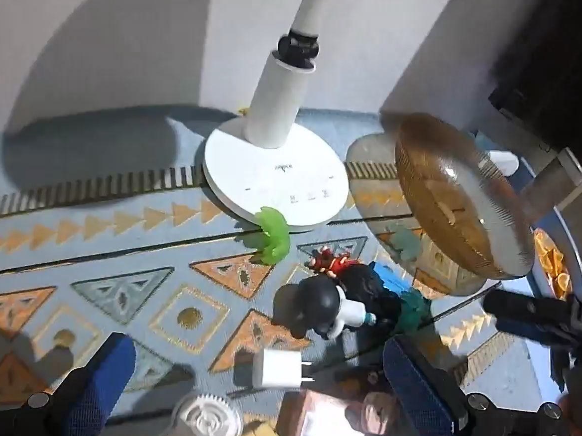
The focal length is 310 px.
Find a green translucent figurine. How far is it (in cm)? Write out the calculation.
Location: (275, 247)
Endpoints: (270, 207), (276, 264)
Size in the image = √((276 - 270)² + (264 - 207)²) = 57 px
Actual size ≈ 4.9 cm
Depth = focal length × actual size / size in the image = 310 × 4.9 / 57 = 26.6 cm
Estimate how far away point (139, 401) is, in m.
0.19
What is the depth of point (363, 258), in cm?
30.1
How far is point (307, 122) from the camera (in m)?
0.39
